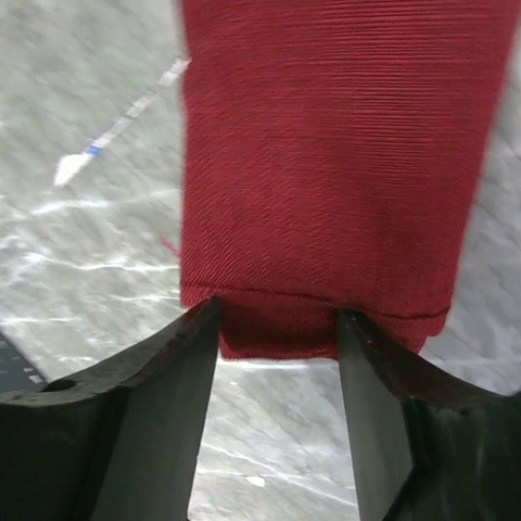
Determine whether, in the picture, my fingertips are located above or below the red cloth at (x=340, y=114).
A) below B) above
A) below
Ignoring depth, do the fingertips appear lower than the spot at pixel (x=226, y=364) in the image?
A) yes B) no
B) no
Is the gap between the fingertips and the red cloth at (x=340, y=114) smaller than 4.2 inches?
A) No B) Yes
B) Yes
